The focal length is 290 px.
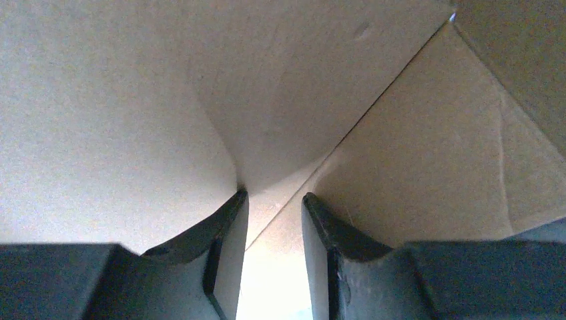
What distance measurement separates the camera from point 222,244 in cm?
8.2

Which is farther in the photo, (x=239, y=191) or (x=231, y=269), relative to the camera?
(x=239, y=191)

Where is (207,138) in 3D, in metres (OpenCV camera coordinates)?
(-0.031, -0.011, 0.125)

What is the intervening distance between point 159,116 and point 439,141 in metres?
0.105

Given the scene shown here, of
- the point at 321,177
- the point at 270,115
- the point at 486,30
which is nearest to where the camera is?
the point at 486,30

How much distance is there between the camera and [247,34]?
0.092 m

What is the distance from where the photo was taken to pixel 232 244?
9.9 cm

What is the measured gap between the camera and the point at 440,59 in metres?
0.098

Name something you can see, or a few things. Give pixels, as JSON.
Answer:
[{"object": "inner cardboard faces", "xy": [133, 100]}]

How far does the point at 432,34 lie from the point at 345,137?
0.052 metres

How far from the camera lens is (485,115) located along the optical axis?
0.091m

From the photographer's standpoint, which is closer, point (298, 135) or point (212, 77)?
point (212, 77)

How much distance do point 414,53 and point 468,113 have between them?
2.8 cm

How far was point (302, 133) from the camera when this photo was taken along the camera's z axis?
0.128 m

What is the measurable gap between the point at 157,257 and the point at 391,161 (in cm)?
9.0

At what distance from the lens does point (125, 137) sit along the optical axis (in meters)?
0.118

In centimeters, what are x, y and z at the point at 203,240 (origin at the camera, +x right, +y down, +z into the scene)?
(-2.2, 2.2, 8.4)

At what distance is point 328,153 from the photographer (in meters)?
0.138
